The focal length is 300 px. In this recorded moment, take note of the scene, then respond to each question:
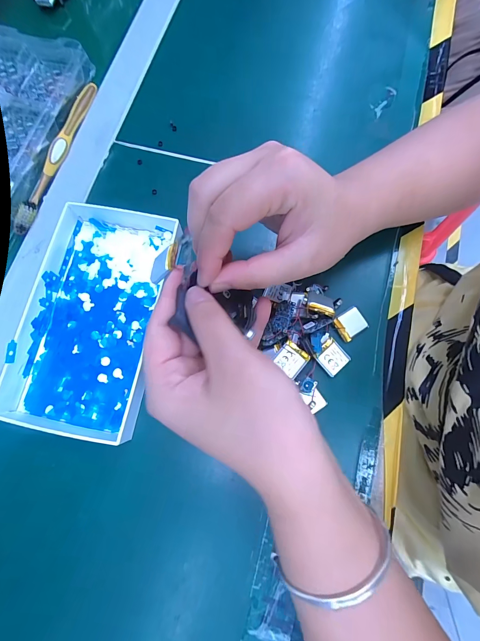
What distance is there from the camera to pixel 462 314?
11.59 inches

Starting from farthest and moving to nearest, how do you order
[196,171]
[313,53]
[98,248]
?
1. [313,53]
2. [196,171]
3. [98,248]

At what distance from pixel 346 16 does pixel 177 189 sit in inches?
11.05

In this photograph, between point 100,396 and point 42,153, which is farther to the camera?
point 42,153

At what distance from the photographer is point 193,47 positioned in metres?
0.328

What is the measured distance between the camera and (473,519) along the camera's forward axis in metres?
0.204

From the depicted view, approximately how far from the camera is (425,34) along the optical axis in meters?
0.323

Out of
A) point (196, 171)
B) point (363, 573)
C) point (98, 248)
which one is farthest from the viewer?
point (196, 171)

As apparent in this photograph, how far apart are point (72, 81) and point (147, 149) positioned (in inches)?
4.85

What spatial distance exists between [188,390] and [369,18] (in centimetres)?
44.4

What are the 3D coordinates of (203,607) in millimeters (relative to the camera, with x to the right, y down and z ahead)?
(-25, 188, 204)

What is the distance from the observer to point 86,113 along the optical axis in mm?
294

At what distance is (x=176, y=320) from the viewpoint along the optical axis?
17.0 centimetres

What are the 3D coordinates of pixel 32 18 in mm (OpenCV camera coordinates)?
(-326, -472, 446)

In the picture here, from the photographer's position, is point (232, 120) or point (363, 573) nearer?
point (363, 573)

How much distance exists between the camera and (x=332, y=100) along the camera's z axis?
30.4 centimetres

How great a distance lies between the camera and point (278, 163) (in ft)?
0.478

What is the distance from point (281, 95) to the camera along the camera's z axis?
1.018 ft

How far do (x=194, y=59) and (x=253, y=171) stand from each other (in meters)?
0.283

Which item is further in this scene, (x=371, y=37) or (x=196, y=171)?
(x=371, y=37)

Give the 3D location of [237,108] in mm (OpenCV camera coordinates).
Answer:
(-3, -227, 317)

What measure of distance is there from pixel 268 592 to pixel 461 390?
0.192m

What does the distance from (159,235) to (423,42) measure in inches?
13.64
